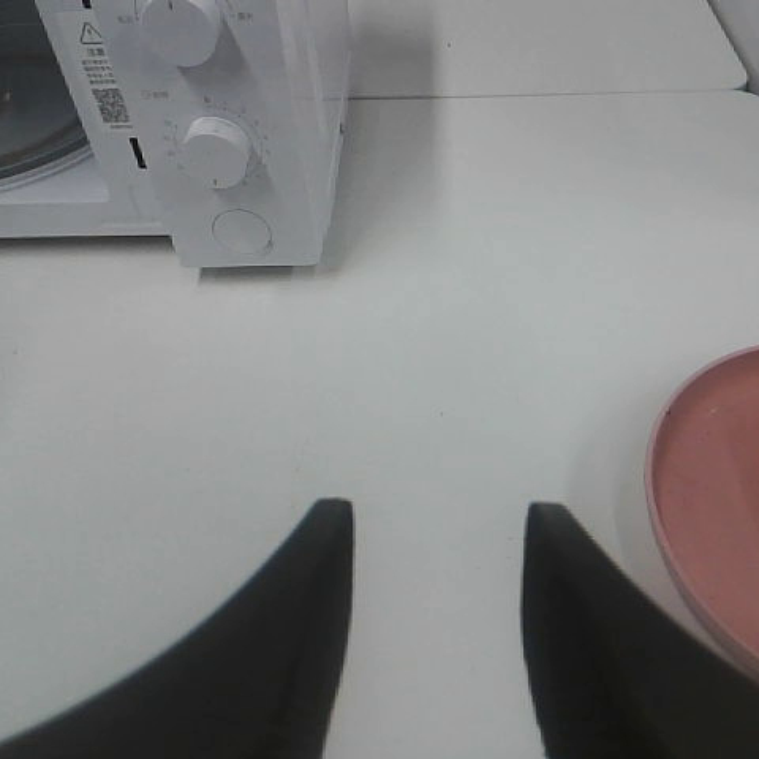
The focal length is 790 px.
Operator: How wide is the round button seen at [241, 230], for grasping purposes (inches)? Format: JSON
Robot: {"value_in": 1.3}
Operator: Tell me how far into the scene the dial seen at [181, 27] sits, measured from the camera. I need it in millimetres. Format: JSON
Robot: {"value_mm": 352}
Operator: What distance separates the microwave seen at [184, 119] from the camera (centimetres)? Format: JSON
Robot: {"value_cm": 39.0}
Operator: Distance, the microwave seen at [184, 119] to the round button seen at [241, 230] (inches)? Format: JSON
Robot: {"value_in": 2.7}
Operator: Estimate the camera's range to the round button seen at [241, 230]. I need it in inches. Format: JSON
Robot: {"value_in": 17.3}
